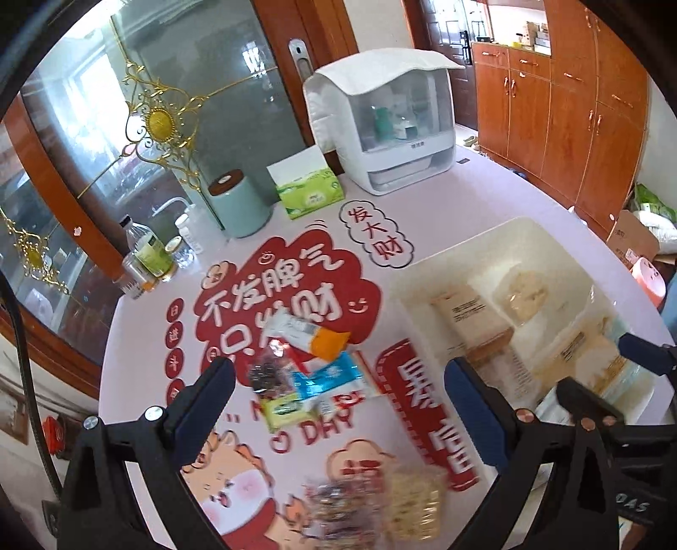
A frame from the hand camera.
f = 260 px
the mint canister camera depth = 501 millimetres.
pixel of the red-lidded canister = No red-lidded canister visible.
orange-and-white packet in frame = 1.
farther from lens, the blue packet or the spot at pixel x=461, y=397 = The blue packet.
